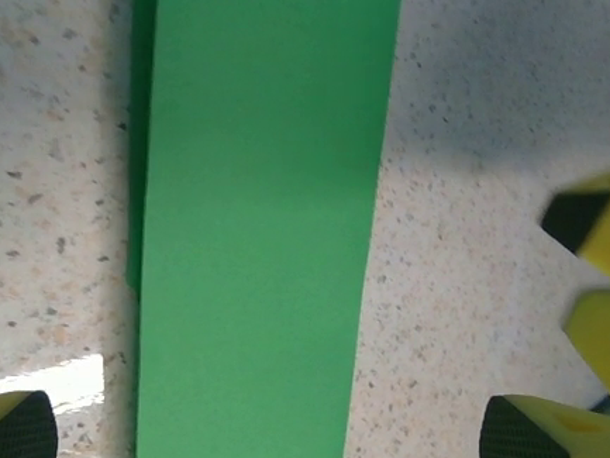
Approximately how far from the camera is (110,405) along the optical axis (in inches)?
6.20

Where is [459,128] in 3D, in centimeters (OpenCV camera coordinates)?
(7.2, -4.7, 26.2)

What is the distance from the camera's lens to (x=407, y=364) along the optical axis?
10.44 inches

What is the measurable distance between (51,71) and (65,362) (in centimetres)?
7.7

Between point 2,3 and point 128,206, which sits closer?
point 2,3

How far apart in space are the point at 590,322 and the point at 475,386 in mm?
178

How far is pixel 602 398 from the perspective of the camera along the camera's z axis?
1.593 ft

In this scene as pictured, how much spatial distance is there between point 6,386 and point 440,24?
0.695 ft

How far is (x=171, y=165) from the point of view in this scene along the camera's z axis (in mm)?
146

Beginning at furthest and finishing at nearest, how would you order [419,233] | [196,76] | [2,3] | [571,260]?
[571,260], [419,233], [196,76], [2,3]

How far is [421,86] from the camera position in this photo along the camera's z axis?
0.775 ft

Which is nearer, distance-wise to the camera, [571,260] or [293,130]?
[293,130]

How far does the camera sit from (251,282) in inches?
6.90

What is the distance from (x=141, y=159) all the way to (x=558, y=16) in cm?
26.6

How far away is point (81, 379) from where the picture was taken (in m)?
0.150

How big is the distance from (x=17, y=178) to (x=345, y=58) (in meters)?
0.111

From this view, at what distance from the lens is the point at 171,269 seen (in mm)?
152

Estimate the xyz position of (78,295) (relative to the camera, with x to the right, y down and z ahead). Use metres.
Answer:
(-0.062, 0.018, 0.145)

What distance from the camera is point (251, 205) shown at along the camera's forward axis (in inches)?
6.64

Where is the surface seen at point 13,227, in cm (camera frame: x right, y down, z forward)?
(-7.2, 0.0, 13.0)

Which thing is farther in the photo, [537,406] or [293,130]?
[293,130]

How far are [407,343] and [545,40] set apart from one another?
0.182 metres

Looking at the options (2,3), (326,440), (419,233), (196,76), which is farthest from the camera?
(419,233)
